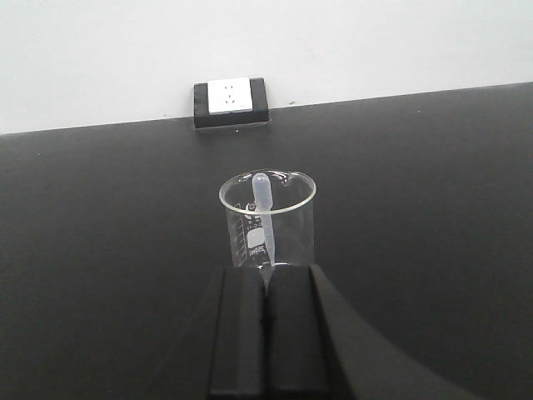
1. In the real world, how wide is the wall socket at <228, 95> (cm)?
8.5cm, roughly.
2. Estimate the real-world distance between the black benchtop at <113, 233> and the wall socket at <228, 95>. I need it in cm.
It's about 43.2cm.
